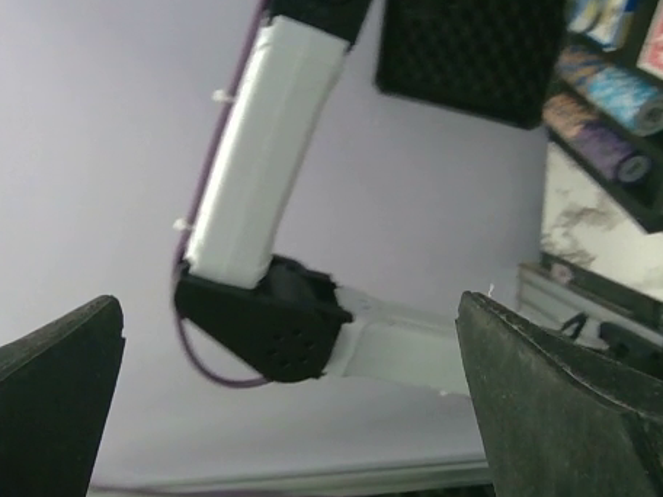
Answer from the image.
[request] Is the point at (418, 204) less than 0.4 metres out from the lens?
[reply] No
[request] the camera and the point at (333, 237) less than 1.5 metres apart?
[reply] Yes
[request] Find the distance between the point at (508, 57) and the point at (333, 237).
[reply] 0.310 metres
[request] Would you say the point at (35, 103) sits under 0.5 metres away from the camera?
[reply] No
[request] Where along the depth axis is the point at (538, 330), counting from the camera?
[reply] 0.114 metres
